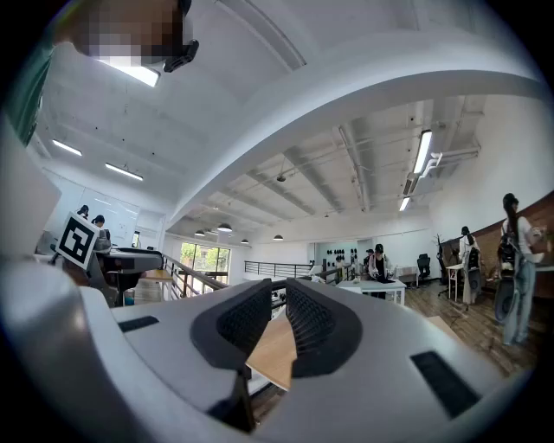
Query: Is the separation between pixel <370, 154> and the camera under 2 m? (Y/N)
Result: N
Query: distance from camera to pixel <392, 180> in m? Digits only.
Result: 3.31
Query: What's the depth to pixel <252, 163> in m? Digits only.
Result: 1.31
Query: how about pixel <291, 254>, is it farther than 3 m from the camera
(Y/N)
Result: Y
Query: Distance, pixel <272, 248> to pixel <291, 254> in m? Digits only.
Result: 1.30
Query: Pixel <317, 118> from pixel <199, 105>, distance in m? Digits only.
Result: 2.38
